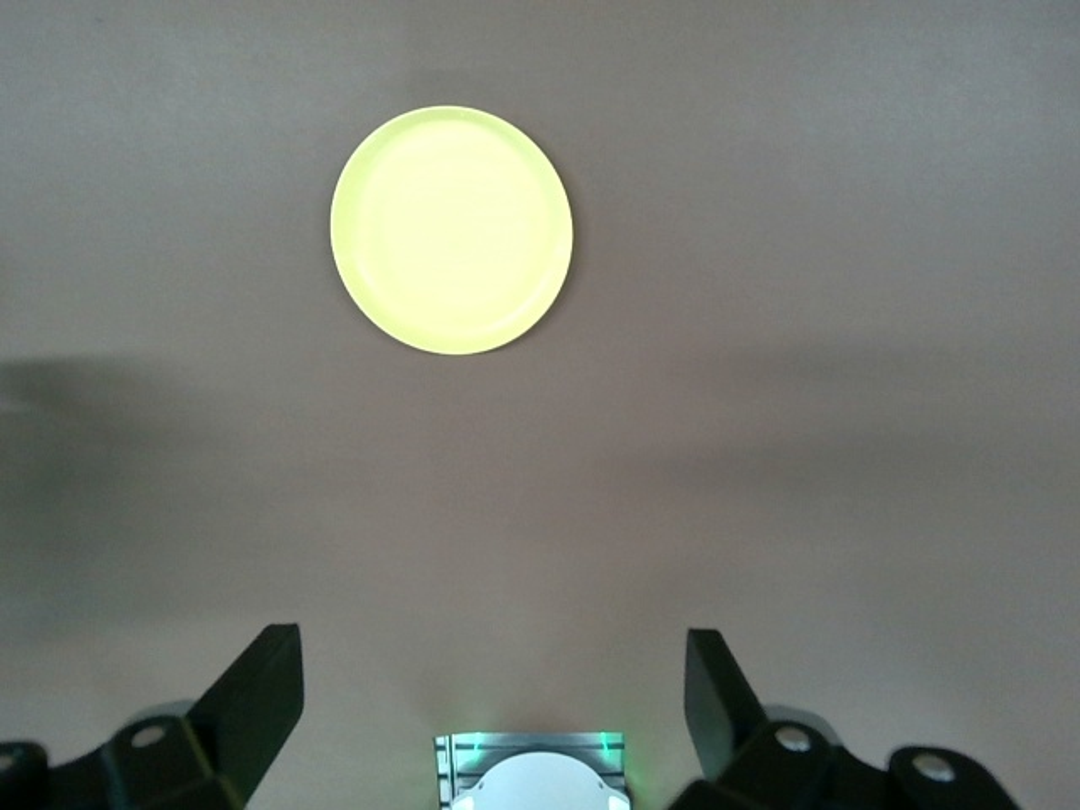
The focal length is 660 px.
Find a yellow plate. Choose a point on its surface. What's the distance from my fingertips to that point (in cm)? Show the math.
Where the fingertips would meet: pixel (501, 645), depth ≈ 16.4 cm
Yellow plate: pixel (451, 228), depth ≈ 51.0 cm
Forward = object depth - fingertip depth = 51.0 - 16.4 = 34.6 cm
Right of the fingertips ≈ -6.2 cm
Down from the fingertips ≈ -20.0 cm
Distance = √(forward² + right² + down²) = √(34.6² + (-6.2)² + (-20.0)²) = 40.4 cm
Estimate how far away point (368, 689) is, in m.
0.653
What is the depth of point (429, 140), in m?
0.488
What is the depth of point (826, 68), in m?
0.479
